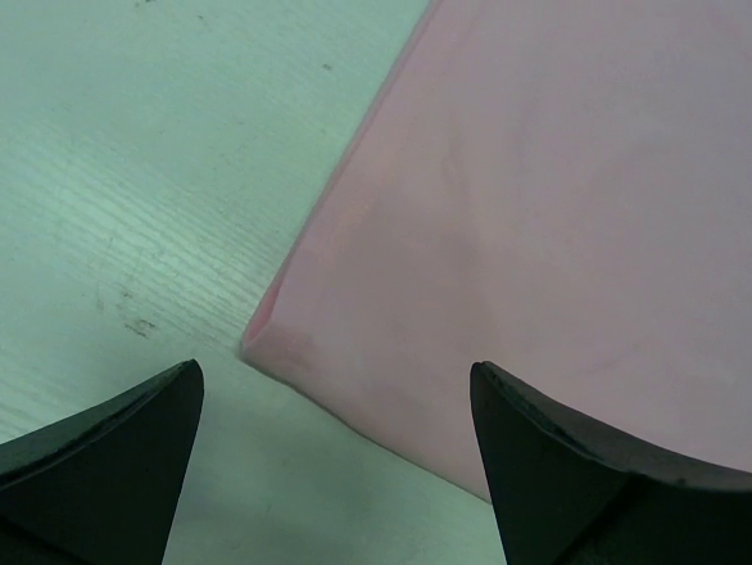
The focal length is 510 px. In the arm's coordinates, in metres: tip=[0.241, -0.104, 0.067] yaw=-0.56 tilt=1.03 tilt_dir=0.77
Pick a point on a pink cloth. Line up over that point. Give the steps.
Pink cloth: at (543, 206)
Where the gripper would land: (294, 370)
Error right in the image ≈ 0.120 m
Error up in the image ≈ 0.079 m
Image right, in the arm's axes = (cos(yaw), sin(yaw)) = (cos(-0.56), sin(-0.56)) = (0.847, -0.531)
Image up, in the arm's axes = (-sin(yaw), cos(yaw)) = (0.531, 0.847)
Move = error right * image right + error up * image up = 0.120 * (0.847, -0.531) + 0.079 * (0.531, 0.847) = (0.144, 0.003) m
Target = tip + move = (0.241, -0.104) + (0.144, 0.003) = (0.385, -0.101) m
Length of the move = sqrt(0.144^2 + 0.003^2) = 0.144 m
Lined up before the move (within 0.02 m)? 0.144 >= 0.02, so no
